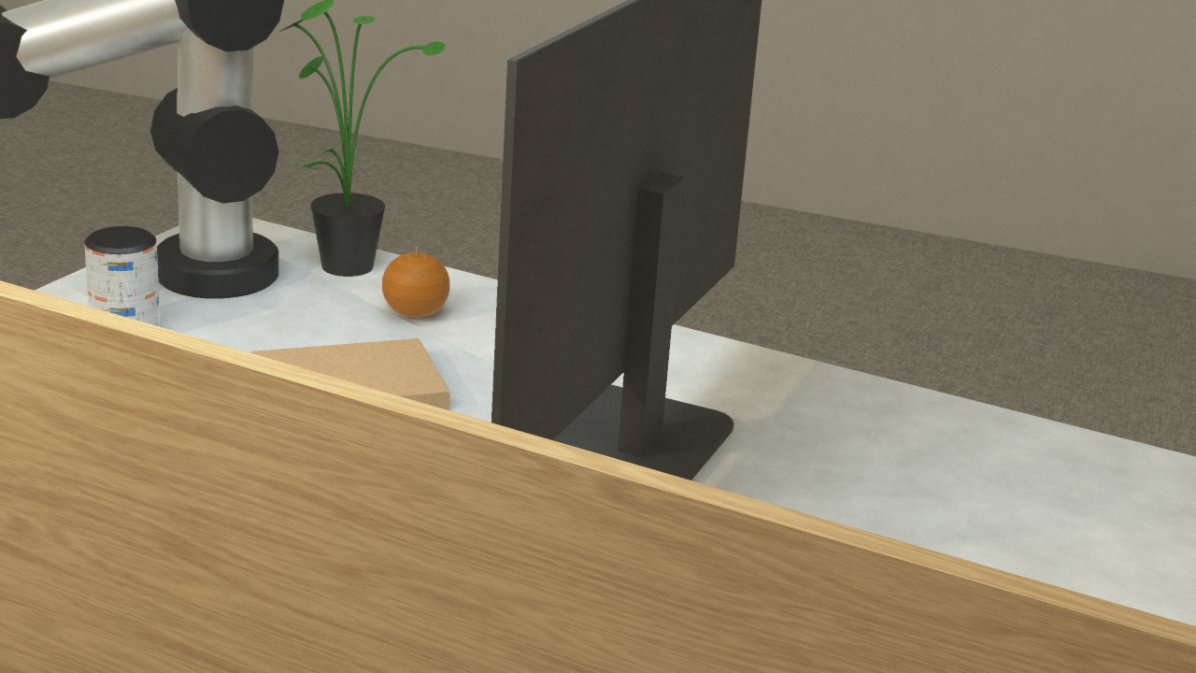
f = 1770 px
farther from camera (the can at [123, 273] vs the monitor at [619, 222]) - The can.
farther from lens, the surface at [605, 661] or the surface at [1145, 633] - The surface at [605, 661].
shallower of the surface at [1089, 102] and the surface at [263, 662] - The surface at [263, 662].
